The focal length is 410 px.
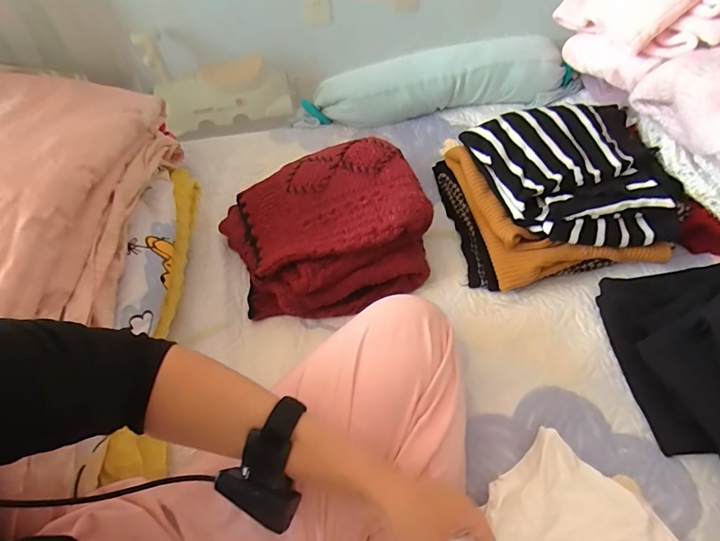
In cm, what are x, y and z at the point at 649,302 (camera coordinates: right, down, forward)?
(38.0, 4.2, 53.9)

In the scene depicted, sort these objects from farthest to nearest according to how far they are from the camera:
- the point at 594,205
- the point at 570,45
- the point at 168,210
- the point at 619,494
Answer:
the point at 570,45 → the point at 168,210 → the point at 594,205 → the point at 619,494

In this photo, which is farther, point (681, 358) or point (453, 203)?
point (453, 203)

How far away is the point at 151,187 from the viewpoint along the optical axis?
2.090 ft

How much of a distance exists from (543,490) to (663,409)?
7.05 inches

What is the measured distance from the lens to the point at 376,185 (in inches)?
23.37

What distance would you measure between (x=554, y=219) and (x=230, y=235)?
47.2 centimetres

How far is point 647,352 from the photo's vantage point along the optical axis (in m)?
0.482

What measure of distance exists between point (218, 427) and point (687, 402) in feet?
1.600

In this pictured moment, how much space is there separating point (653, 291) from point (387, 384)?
1.339ft

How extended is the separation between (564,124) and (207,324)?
58.9 centimetres

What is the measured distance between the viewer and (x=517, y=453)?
18.57 inches

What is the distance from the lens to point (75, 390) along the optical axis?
0.911 feet

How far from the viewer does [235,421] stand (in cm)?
32.2

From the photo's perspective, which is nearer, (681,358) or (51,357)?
(51,357)

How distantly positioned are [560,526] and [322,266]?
1.276 feet

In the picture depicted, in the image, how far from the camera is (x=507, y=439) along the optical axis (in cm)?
48.3

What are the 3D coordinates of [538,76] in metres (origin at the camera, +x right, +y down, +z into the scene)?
(0.335, -0.363, 0.769)

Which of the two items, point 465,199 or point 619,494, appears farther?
point 465,199

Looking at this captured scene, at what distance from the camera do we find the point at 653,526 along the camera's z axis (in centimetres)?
40.3

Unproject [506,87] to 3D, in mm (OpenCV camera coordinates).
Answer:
(278, -347, 779)

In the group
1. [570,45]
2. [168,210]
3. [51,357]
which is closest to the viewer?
[51,357]

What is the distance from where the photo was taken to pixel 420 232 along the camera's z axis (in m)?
0.570
